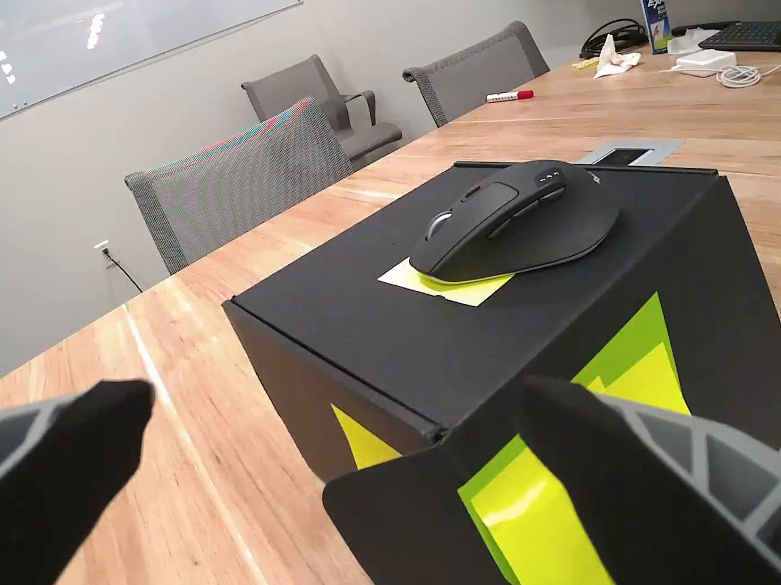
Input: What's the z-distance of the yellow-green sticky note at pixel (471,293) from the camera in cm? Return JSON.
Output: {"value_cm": 26.0}
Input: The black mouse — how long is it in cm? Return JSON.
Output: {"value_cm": 9.3}
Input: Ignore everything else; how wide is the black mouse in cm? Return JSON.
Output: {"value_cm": 5.3}
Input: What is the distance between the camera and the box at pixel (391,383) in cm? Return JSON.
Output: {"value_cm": 22.2}
